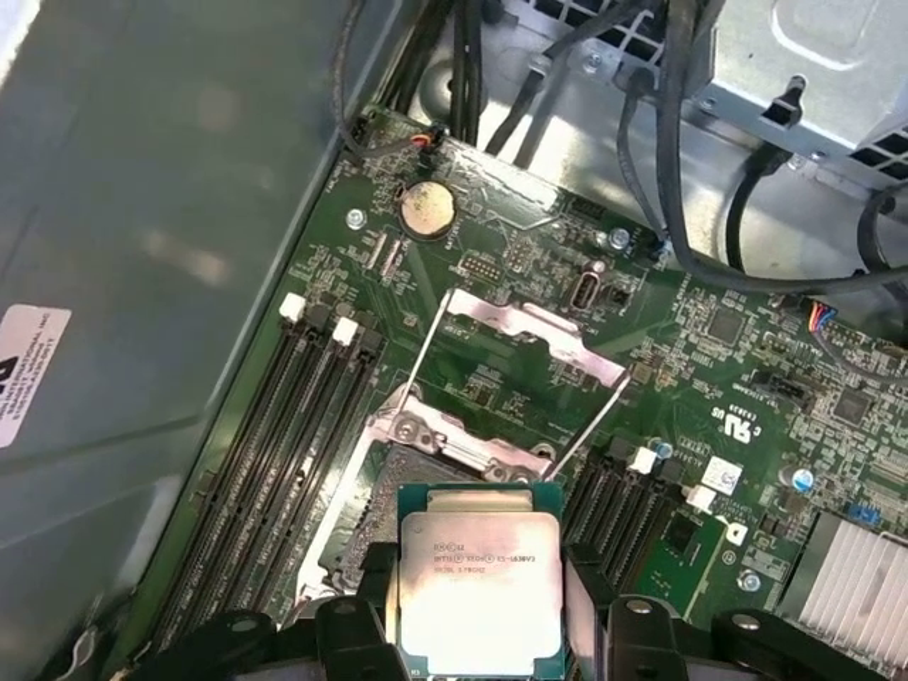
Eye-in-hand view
Taking depth into account, the coin battery at (427,209) and the cpu cover at (532,324) are 5.8 cm apart.
The real width of the coin battery is roughly 2.2 cm.
The cpu cover appears at a camera distance of 21.3 cm.
